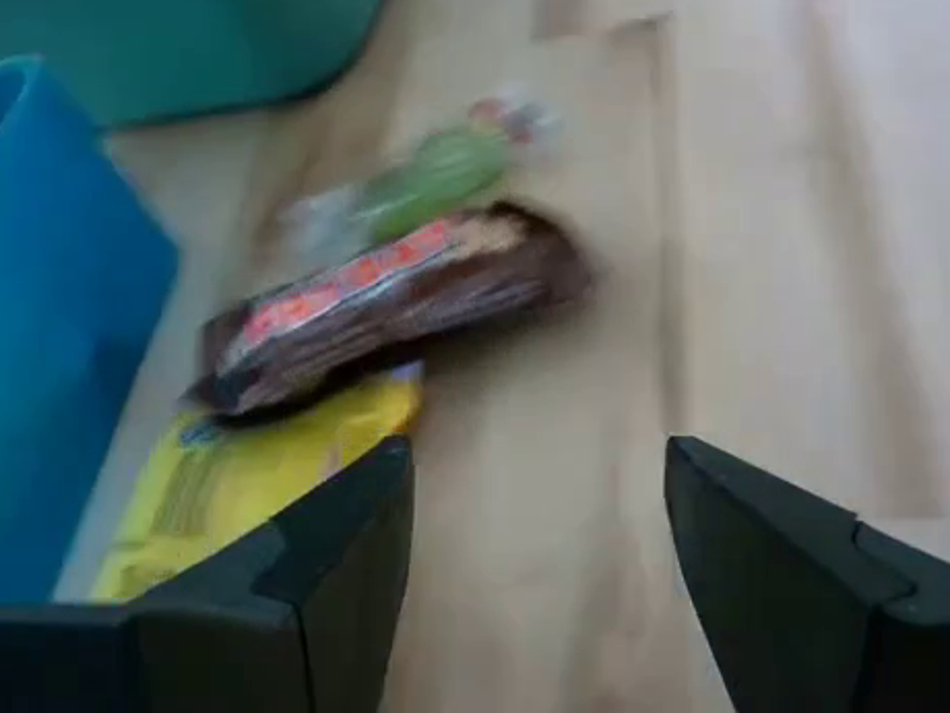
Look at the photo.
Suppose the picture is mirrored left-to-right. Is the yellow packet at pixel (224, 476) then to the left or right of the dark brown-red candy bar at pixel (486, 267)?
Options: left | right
right

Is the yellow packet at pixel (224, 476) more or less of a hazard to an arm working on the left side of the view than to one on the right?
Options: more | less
more

